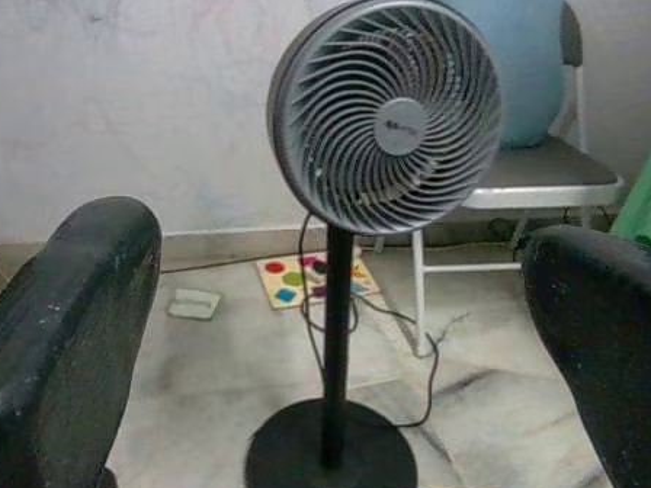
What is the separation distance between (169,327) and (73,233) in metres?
1.271

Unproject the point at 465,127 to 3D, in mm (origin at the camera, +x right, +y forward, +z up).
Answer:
(157, 664, 132)

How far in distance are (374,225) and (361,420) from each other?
0.545m

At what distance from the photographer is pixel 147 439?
1.059 meters

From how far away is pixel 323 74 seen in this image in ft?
1.918

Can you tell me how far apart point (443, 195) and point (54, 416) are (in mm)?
646

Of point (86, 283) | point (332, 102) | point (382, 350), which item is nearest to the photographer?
point (86, 283)

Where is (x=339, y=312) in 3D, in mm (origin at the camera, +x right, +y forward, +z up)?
(19, 852, -97)

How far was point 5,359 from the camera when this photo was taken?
0.189ft

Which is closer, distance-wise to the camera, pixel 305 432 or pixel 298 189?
pixel 298 189

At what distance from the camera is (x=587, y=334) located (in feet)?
0.285

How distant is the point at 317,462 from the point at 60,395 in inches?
39.88

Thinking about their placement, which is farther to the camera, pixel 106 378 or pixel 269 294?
pixel 269 294

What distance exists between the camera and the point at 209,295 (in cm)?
139.0

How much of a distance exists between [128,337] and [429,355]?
1241 millimetres

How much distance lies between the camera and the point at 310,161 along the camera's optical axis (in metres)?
0.623

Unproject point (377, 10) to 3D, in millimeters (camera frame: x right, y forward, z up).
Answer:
(51, 576, 231)

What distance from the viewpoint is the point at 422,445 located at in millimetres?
1086

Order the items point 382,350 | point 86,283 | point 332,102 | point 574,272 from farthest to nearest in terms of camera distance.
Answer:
point 382,350 → point 332,102 → point 574,272 → point 86,283

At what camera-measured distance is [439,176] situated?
67.6 cm

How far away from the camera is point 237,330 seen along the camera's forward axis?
1.305 meters

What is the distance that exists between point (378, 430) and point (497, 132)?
61.9cm

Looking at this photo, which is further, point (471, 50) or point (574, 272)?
point (471, 50)
